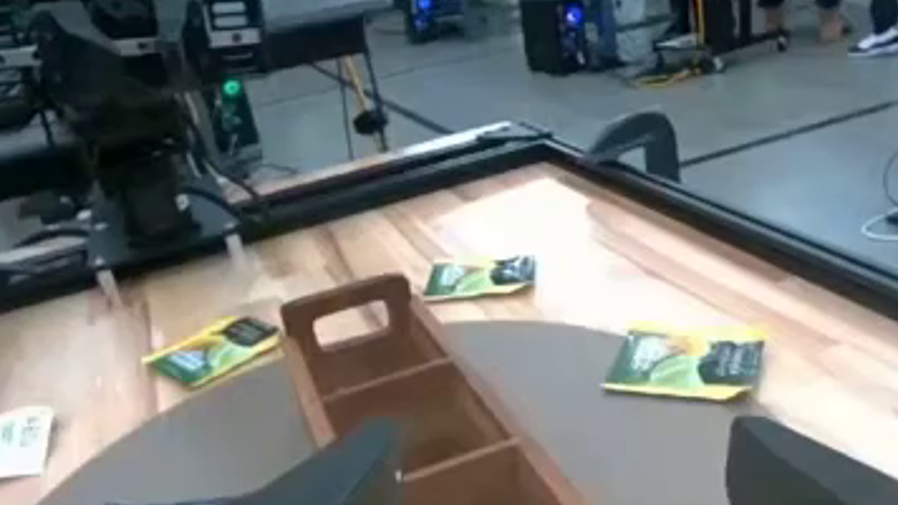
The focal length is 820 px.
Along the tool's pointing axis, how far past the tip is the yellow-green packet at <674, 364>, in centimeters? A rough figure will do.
The yellow-green packet at <674, 364>: 30 centimeters.
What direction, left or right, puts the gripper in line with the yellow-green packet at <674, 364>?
Looks like right.
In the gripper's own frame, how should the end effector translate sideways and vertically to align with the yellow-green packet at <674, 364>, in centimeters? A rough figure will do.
Move 8 centimeters to the right and 12 centimeters down.
